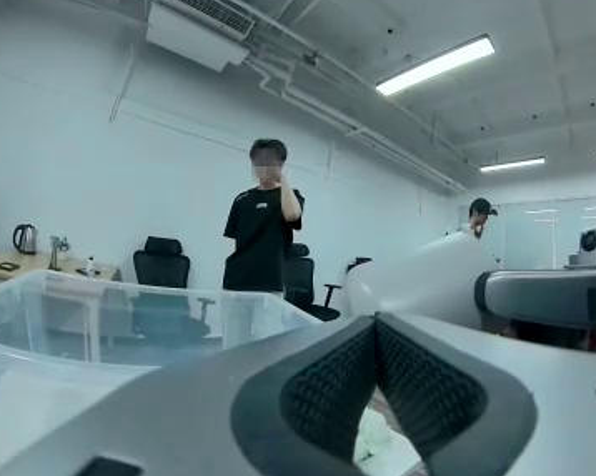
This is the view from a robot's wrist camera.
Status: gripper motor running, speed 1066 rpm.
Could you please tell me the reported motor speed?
1066 rpm
Find the distance between the bystander at pixel <265, 223> and the spot at <535, 183>. Give it in m. Answer in JSON.
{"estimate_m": 5.52}
which is deeper the spot at <207, 54> or the spot at <520, 190>
Answer in JSON.
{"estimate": "spot at <520, 190>"}
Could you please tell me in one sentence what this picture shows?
It shows a gripper's view of an office-like room, with a clear plastic bin nearby and two people in the background.
Identify the one closer to the camera: the bystander at pixel <265, 223> or the spot at <215, 47>. Answer in JSON.
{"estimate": "bystander at pixel <265, 223>"}
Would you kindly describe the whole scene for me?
Dark, textured gripper fingers fill the foreground, with a pale item visible between them and a translucent plastic bin to the left. Behind them, a person in a black T-shirt stands near black office chairs, and another person in a dark cap is at the right. The room has pale walls, bright ceiling lights, exposed pipes, and a wooden table holding a kettle at the left.
Tell me if the spot at <320, 127> is farther away than the spot at <187, 95>. Answer in JSON.
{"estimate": true}
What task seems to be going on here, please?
The gripper may be handling a pale item near a clear plastic bin, though the exact task isn't clear.
